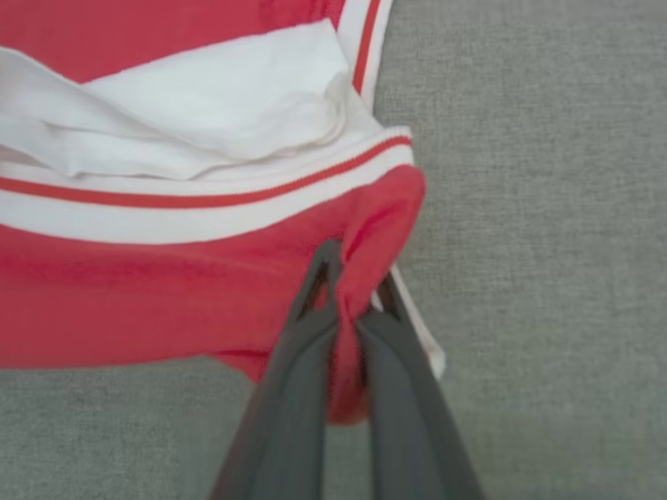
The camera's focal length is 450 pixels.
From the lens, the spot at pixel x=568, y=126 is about 14.1 centimetres away.
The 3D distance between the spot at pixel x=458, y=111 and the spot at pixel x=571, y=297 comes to 7.0 centimetres.
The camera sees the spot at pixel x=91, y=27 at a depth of 16.0 centimetres.
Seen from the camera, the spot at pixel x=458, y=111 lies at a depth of 14.6 centimetres.
